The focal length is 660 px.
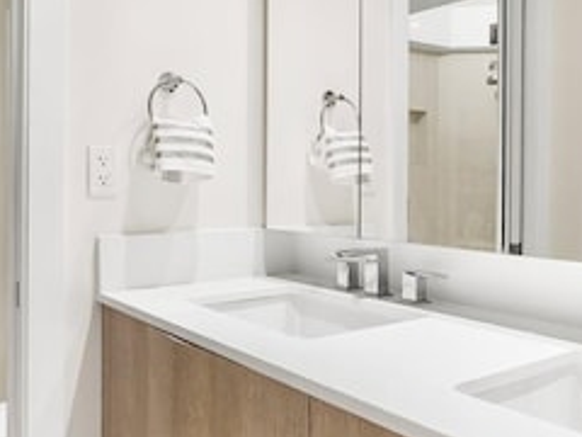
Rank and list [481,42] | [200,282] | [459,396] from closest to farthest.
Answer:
1. [459,396]
2. [481,42]
3. [200,282]

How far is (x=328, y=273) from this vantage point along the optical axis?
1.82m

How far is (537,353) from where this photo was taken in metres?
1.09

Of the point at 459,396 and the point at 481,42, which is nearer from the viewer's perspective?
the point at 459,396

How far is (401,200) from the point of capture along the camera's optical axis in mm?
1661

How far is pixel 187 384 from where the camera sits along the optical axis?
1220 mm

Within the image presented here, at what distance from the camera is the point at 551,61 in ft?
4.36

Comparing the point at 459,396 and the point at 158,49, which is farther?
the point at 158,49

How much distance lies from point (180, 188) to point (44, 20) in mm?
538

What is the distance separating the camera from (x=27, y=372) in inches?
59.8

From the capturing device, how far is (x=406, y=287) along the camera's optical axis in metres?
1.55

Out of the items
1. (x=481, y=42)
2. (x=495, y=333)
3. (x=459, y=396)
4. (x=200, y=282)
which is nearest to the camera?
(x=459, y=396)

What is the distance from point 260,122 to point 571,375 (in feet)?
3.66

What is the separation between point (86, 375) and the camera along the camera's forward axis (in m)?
1.59

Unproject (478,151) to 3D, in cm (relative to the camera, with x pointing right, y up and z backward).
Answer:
(41, 15, -148)

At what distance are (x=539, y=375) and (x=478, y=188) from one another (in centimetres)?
53

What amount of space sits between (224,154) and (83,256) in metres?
0.49

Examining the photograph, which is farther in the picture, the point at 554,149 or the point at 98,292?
the point at 98,292

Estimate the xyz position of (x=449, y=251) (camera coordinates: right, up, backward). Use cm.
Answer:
(36, -7, -154)

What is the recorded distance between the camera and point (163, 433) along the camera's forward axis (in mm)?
1306

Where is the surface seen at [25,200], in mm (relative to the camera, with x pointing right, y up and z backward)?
(-615, 44, -1509)

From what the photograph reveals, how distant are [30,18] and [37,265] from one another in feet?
1.87

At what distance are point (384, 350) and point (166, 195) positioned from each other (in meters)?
0.86
